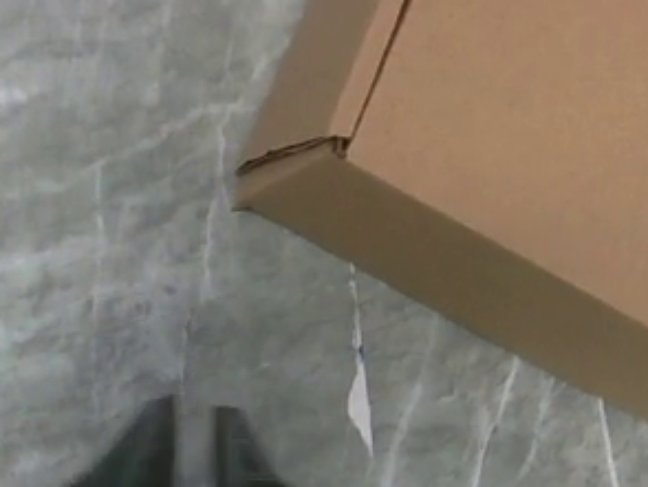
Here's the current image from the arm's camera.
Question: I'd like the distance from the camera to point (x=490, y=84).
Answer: 18.9 cm.

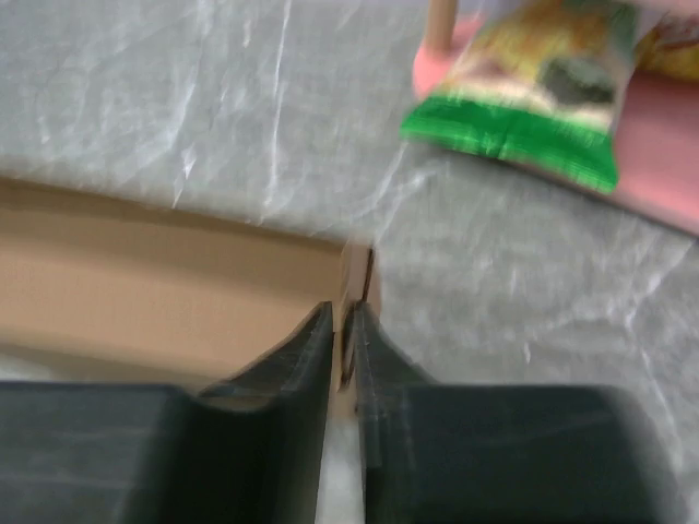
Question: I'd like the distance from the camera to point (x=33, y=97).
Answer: 49.3 cm.

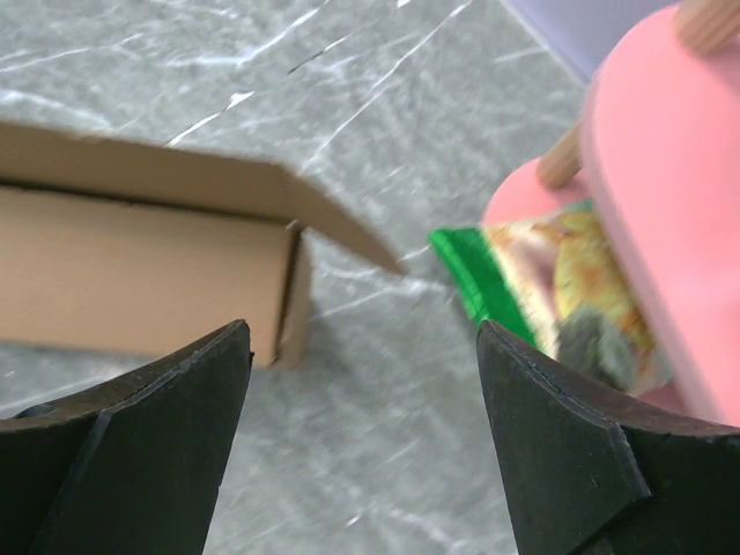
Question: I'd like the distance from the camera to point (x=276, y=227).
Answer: 20.5 cm.

